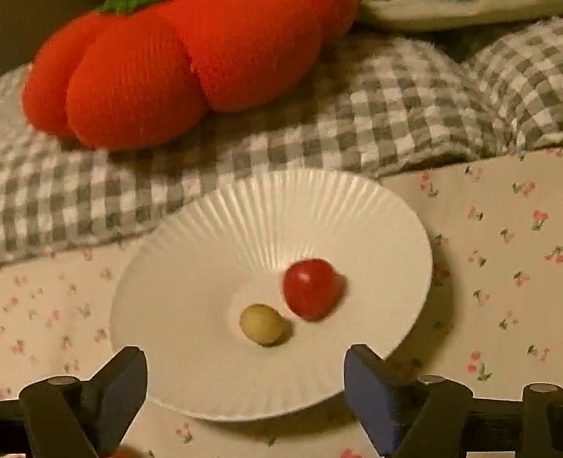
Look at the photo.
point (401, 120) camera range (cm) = 42.0
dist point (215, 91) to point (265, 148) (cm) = 6.5
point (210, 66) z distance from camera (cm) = 40.5
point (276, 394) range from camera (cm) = 26.9
